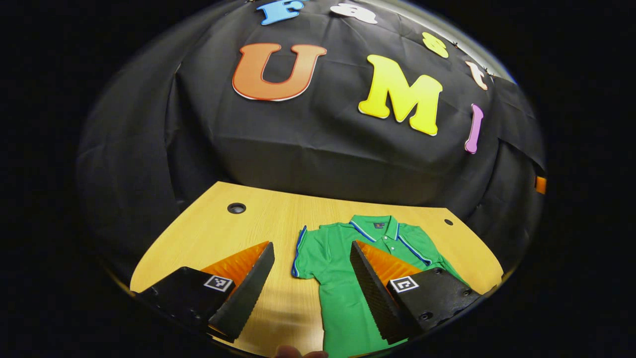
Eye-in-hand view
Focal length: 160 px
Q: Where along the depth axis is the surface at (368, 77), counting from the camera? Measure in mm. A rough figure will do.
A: About 310 mm
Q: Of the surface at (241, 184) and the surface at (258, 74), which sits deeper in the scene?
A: The surface at (241, 184)
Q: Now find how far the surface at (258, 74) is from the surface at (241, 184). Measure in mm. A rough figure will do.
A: About 355 mm
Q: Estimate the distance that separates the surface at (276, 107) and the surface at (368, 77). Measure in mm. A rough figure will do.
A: About 257 mm
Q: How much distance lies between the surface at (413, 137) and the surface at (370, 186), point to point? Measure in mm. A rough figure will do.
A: About 218 mm
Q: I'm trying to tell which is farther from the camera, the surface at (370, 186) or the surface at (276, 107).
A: The surface at (370, 186)
